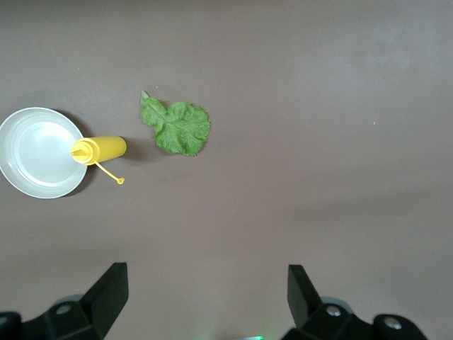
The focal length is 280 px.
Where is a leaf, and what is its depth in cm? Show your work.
Pixel: (181, 127)
Edge pixels: (143, 118), (208, 135)
Apparent span = √((208 − 143)² + (135 − 118)²) = 67 px
True span ≈ 14.5 cm
Depth = focal length × true span / apparent span = 280 × 14.5 / 67 = 60.6 cm
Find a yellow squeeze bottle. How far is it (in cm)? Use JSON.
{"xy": [88, 151], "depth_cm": 45.8}
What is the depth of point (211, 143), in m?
0.608
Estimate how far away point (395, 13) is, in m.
0.563
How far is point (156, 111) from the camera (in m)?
0.587
